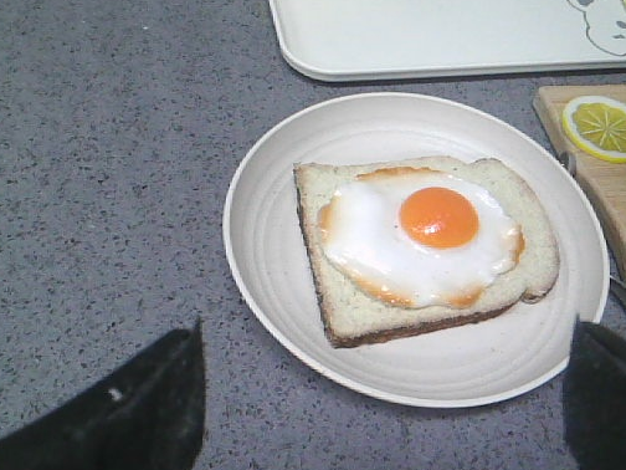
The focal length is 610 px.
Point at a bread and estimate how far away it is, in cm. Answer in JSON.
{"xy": [358, 318], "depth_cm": 28.3}
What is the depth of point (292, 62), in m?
0.405
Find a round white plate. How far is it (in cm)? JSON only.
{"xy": [493, 361], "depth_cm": 29.4}
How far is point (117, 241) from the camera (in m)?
0.309
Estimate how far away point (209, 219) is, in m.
0.327
